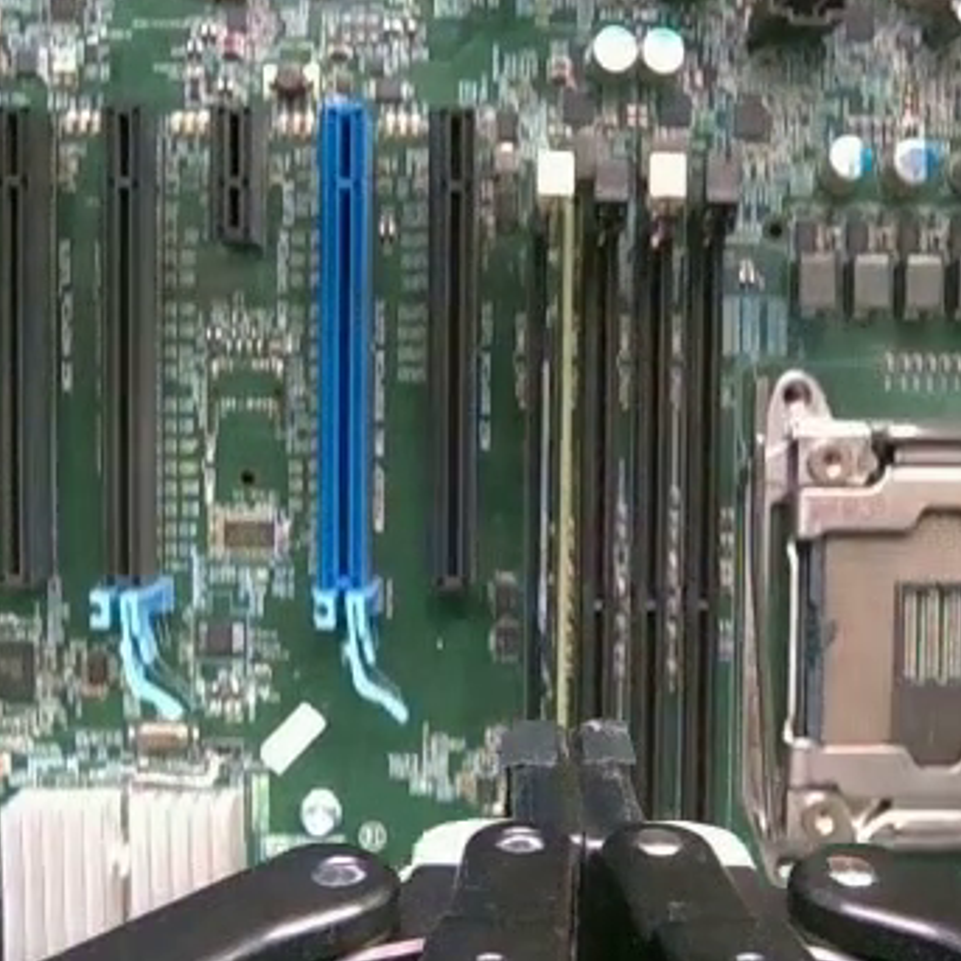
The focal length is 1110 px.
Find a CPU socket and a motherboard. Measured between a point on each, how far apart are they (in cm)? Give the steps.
CPU socket: pixel (934, 673), depth ~ 21.7 cm
Motherboard: pixel (558, 309), depth ~ 21.3 cm
Gap in the image plane ~ 10.3 cm
Depth gap = 21.7 - 21.3 = 0.4 cm
Distance = sqrt(gap in the image plane**2 + depth gap**2) = sqrt(10.3**2 + 0.4**2) = 10.3 cm
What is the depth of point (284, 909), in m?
0.092
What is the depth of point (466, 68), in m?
0.214
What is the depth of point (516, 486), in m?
0.216
